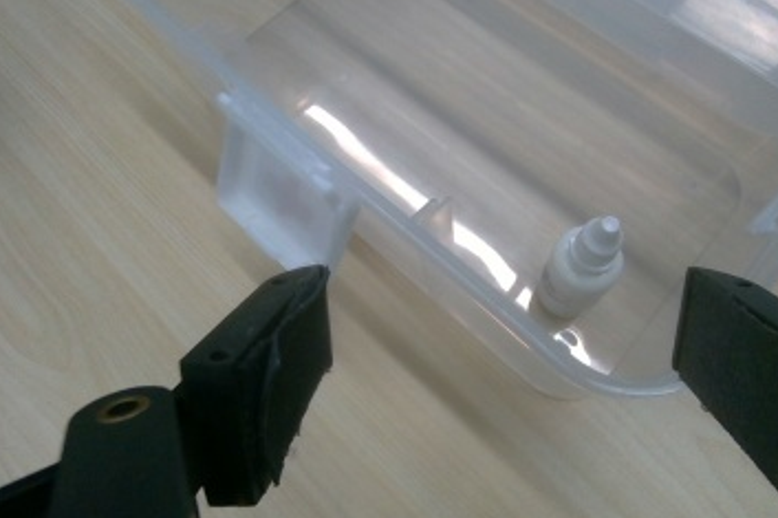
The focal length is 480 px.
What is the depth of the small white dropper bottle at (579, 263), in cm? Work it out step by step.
Actual size ≈ 2.7 cm
Endpoints: (557, 245), (607, 288)
Size in pixels = sqrt((607 - 557)^2 + (288 - 245)^2) = 66 px
Distance = focal length * actual size / size in pixels = 480 * 2.7 / 66 = 19.6 cm
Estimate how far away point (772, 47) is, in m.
0.298
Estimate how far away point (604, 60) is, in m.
0.298
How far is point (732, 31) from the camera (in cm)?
30.2
